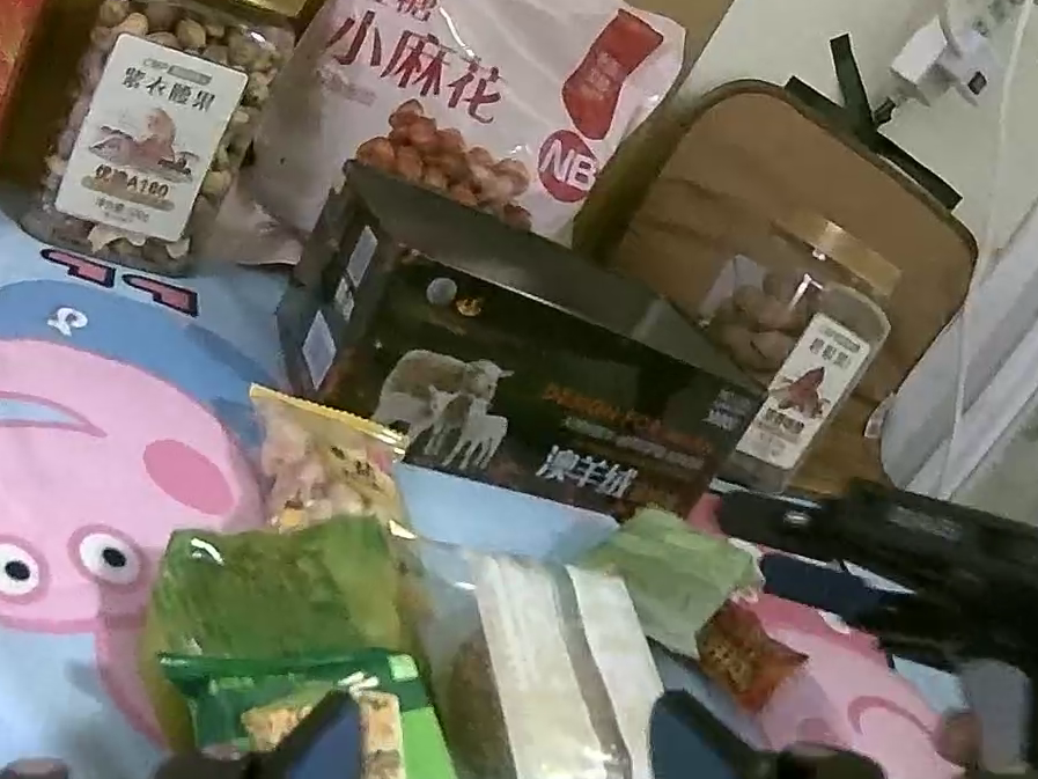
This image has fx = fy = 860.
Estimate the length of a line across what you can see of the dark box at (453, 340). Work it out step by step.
Physical span ≈ 21.4 cm
Edges: (300, 279), (729, 452)
Span in pixels = √((729 − 300)² + (452 − 279)²) = 463 px
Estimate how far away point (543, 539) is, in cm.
35.8
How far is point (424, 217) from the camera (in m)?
0.35
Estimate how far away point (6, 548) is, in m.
0.20
